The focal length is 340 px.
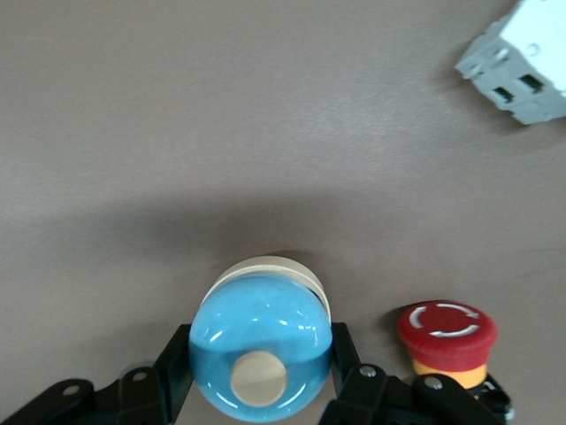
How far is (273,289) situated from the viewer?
126mm

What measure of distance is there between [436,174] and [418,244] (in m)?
0.033

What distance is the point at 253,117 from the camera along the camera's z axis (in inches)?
6.12

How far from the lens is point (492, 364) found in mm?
166

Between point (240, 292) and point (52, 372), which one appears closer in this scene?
point (240, 292)

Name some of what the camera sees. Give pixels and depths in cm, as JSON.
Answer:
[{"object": "red emergency button", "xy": [446, 341], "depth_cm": 13.6}, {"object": "blue bell", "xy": [259, 353], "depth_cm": 11.6}]

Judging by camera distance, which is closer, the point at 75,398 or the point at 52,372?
the point at 75,398

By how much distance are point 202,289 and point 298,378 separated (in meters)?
0.066

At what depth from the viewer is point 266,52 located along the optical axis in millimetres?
152

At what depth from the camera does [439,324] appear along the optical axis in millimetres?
145

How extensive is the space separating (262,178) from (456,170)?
8.9 centimetres

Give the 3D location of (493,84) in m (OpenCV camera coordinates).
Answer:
(0.083, -0.051, 0.135)

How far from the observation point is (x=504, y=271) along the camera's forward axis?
0.161 meters

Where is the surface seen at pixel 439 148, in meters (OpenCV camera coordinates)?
(0.070, -0.030, 0.155)

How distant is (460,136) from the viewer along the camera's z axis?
0.154 metres

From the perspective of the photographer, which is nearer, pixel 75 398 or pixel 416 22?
pixel 75 398

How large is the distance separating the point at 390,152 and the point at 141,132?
0.115 meters

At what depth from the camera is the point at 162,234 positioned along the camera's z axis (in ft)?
0.532
